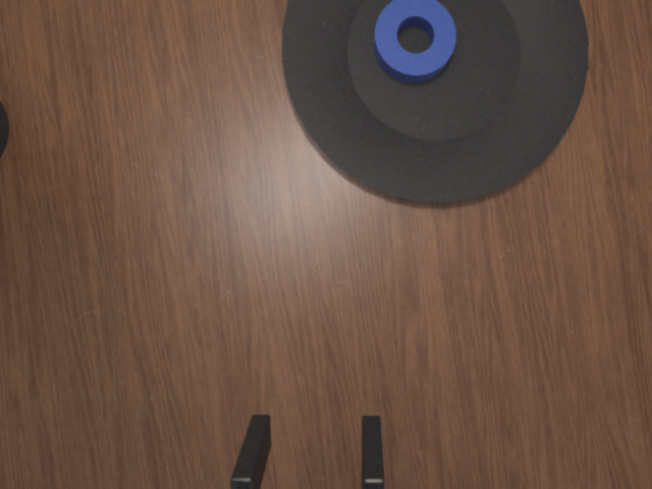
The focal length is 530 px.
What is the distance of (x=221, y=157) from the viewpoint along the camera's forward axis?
0.470 m

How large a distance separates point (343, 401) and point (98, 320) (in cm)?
22.2

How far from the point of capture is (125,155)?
0.472 meters

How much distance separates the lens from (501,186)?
1.474ft

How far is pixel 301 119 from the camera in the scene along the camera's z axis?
455 mm

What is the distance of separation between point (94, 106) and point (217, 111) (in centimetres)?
10.6

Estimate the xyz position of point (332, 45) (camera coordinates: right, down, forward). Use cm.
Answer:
(0.6, -17.3, 46.3)

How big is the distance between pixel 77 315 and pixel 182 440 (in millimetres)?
140

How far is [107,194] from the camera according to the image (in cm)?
47.2

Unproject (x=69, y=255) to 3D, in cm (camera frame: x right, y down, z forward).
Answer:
(-21.9, 0.9, 47.1)

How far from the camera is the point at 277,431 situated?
1.518 ft

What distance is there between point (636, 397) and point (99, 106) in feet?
1.760

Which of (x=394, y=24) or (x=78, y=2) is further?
(x=78, y=2)

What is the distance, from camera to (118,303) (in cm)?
46.9

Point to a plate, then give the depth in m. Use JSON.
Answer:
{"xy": [444, 116], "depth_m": 0.463}

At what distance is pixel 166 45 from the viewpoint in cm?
47.4
